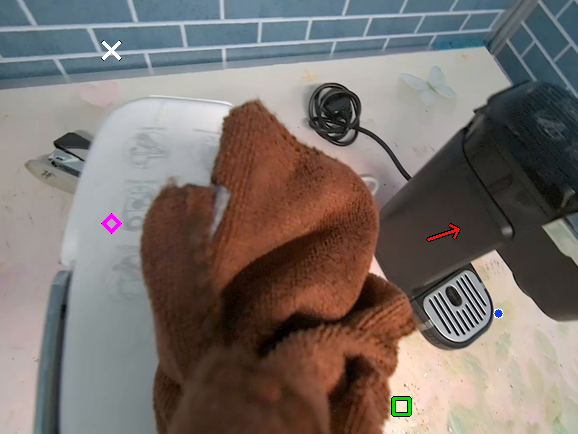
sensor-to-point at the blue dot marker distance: 41 centimetres
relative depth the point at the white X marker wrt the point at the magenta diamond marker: 31 centimetres
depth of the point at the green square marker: 34 centimetres
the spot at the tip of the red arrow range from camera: 27 centimetres
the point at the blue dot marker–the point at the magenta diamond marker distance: 50 centimetres
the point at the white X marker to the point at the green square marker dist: 61 centimetres
